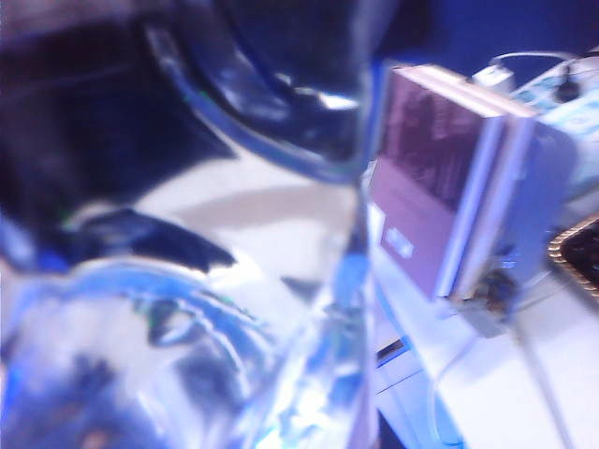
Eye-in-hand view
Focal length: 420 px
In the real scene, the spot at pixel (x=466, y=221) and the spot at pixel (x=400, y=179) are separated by 10.8 centimetres, point to point.
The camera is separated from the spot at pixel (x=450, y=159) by 41.1 centimetres.
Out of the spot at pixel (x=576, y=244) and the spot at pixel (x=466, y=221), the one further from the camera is the spot at pixel (x=576, y=244).
